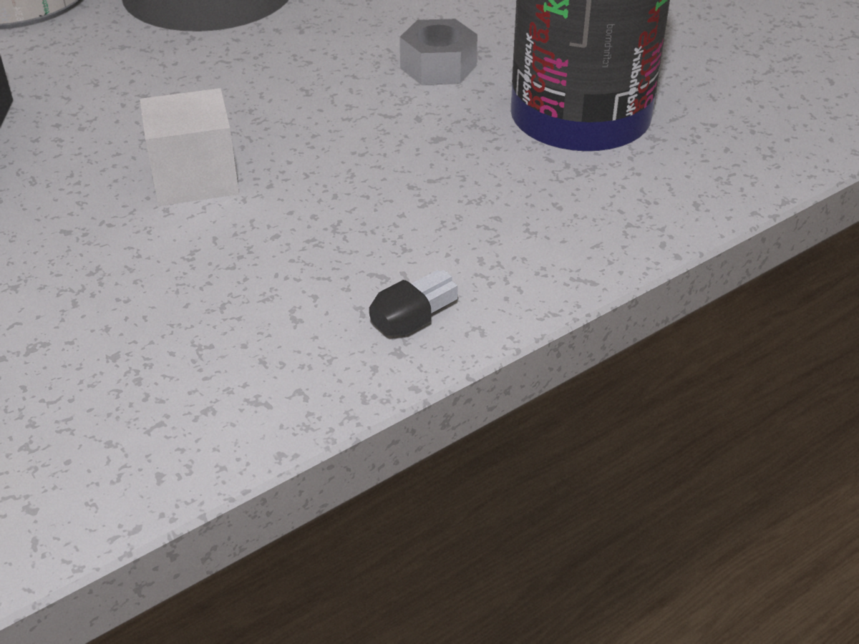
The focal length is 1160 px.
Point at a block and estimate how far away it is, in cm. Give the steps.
Location: (189, 147)
Edges: (181, 93), (197, 200)
Size in pixels = √((197 − 181)² + (200 − 93)²) = 108 px
Physical size ≈ 4.5 cm
Depth = focal length × physical size / size in pixels = 1160 × 4.5 / 108 = 48.3 cm
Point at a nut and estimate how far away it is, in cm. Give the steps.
Location: (438, 51)
Edges: (400, 52), (476, 50)
Size in pixels = √((476 − 400)² + (52 − 50)²) = 76 px
Physical size ≈ 3.6 cm
Depth = focal length × physical size / size in pixels = 1160 × 3.6 / 76 = 54.9 cm
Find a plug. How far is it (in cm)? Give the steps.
Location: (411, 303)
Edges: (373, 323), (453, 282)
Size in pixels = √((453 − 373)² + (323 − 282)²) = 90 px
Physical size ≈ 3.4 cm
Depth = focal length × physical size / size in pixels = 1160 × 3.4 / 90 = 43.8 cm
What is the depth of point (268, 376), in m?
0.405
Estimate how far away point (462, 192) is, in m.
0.485
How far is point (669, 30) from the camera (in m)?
0.587
